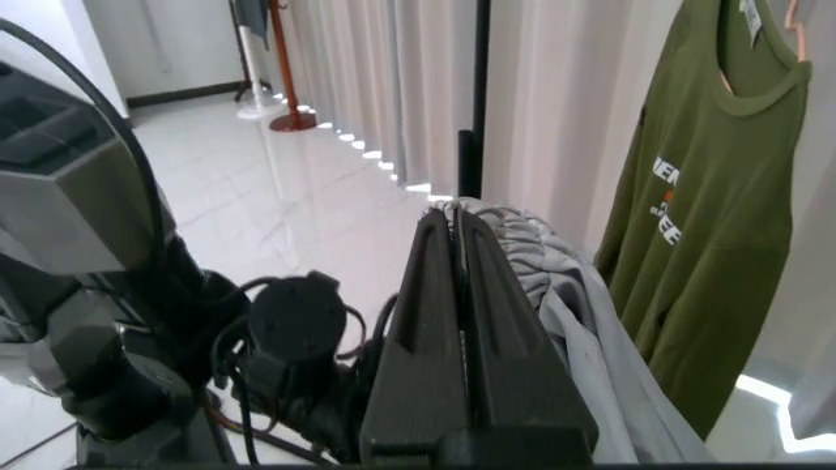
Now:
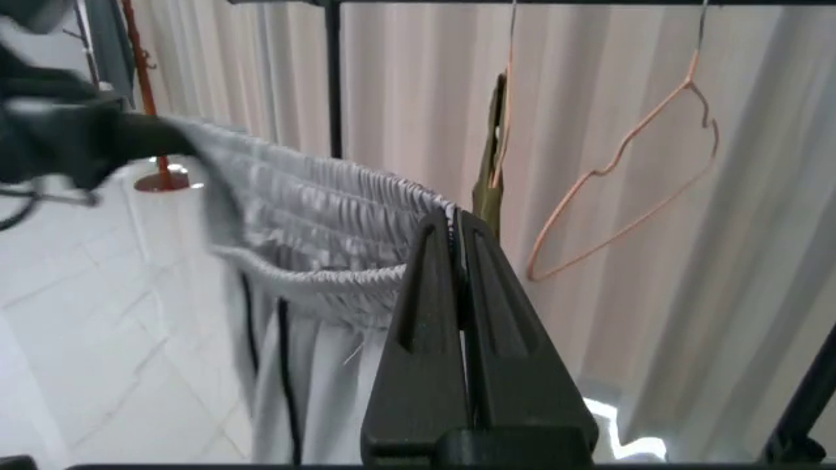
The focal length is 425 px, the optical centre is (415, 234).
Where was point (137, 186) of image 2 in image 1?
[271, 126]
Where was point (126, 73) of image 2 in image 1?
[260, 15]
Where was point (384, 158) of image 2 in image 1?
[516, 90]
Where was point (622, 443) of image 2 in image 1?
[798, 436]
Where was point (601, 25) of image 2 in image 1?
out of view
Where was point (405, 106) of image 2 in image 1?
[546, 26]
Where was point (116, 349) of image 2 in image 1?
[257, 273]
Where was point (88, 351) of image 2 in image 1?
[234, 273]
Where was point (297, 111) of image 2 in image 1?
[422, 42]
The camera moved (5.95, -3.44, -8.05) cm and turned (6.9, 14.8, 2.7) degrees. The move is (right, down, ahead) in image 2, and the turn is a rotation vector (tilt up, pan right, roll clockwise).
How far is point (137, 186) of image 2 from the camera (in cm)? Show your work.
In image 1: (271, 126)
Lens distortion: small
Without the rotation = (271, 126) rotated by (-6.9, -14.8, -2.7) degrees = (134, 179)
Parallax in y = 179 - 186 = -7 px, too small to triangulate
Estimated depth ≈ 275.9 cm
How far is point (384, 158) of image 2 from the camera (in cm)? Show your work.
In image 1: (516, 90)
Lens distortion: small
Without the rotation = (516, 90) rotated by (-6.9, -14.8, -2.7) degrees = (398, 146)
Parallax in x = 398 - 384 = 14 px
Pixels from centre = 398 - 415 = -17 px
Depth = (focal length · move right - pixels from centre · move ahead) / parallax = (425 · 5.95 - (-17) · (-8.05)) / 14 = (2528.75 - 136.85) / 14 = 2391.9 / 14 = 170.8 cm
